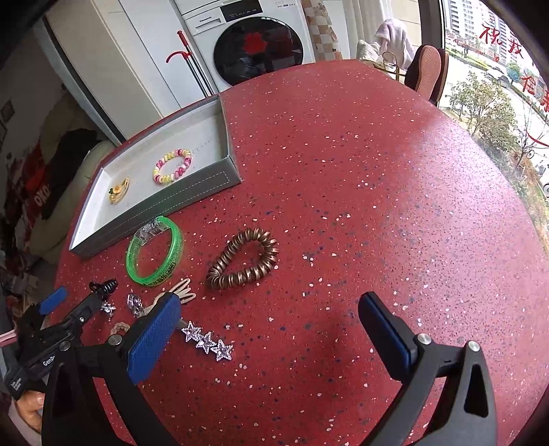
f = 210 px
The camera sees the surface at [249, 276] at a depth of 14.5 centimetres.
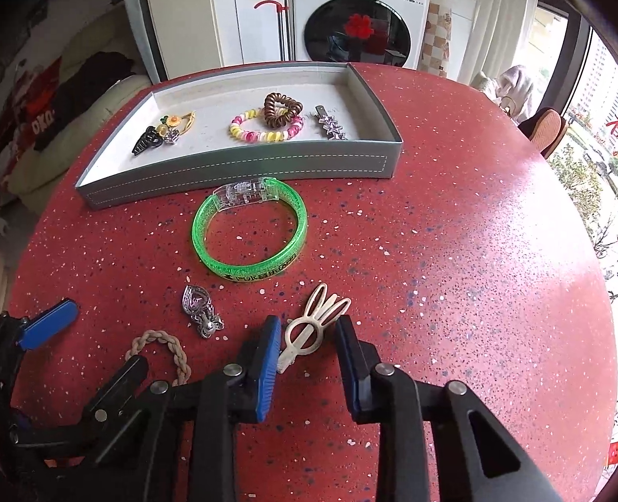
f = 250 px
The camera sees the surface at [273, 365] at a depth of 9.1 centimetres.
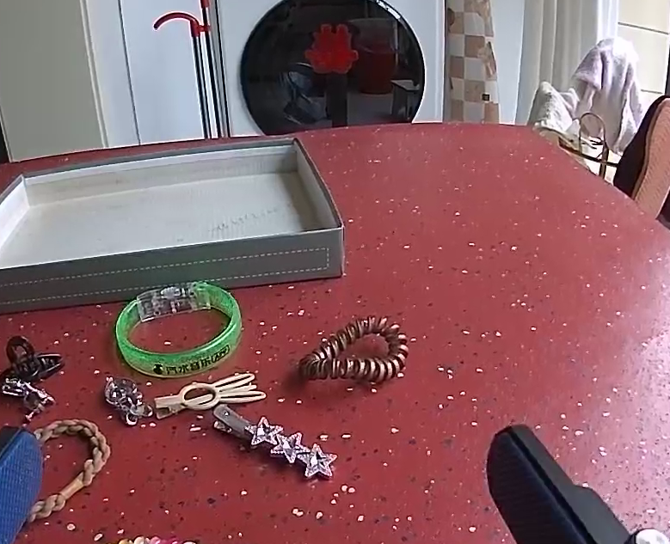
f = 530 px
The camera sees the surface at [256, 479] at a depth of 21.9 centimetres.
